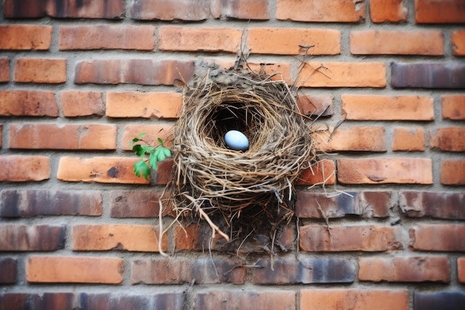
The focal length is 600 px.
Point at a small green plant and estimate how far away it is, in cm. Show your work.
Pixel: (148, 155)
Edge pixels: (138, 176), (159, 137)
Size in the image = √((159 − 138)² + (176 − 137)²) = 44 px
Physical size ≈ 7.8 cm
Distance = focal length × physical size ÷ size in the image = 600 × 7.8 ÷ 44 = 106.4 cm
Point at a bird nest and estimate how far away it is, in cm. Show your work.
Pixel: (235, 172)
Edge pixels: (228, 241), (249, 70)
Size in the image = √((249 − 228)² + (241 − 70)²) = 172 px
Physical size ≈ 31.4 cm
Distance = focal length × physical size ÷ size in the image = 600 × 31.4 ÷ 172 = 109.5 cm
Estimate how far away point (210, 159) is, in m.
1.04
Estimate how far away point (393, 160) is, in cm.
112.4
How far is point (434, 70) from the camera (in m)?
1.13
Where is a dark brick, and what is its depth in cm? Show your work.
Pixel: (132, 71)
Edge pixels: (76, 73), (193, 70)
Size in the image = √((193 − 76)² + (73 − 70)²) = 117 px
Physical size ≈ 22.2 cm
Distance = focal length × physical size ÷ size in the image = 600 × 22.2 ÷ 117 = 113.8 cm
